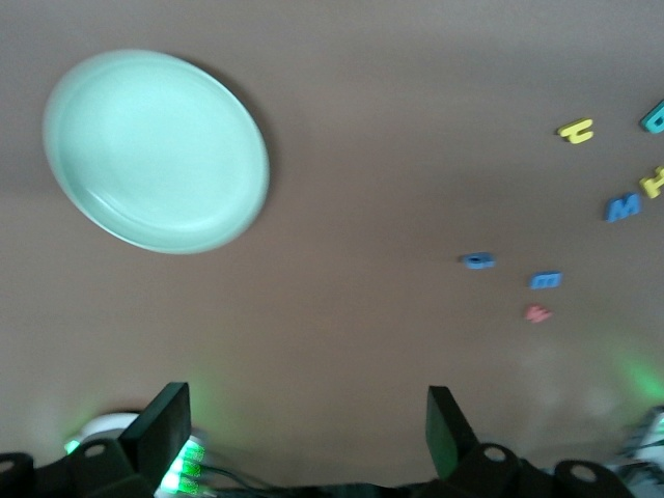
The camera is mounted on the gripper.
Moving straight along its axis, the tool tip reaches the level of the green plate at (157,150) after 9.8 inches.
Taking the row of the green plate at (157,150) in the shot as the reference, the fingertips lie below it.
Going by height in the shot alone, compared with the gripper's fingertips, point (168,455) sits lower.
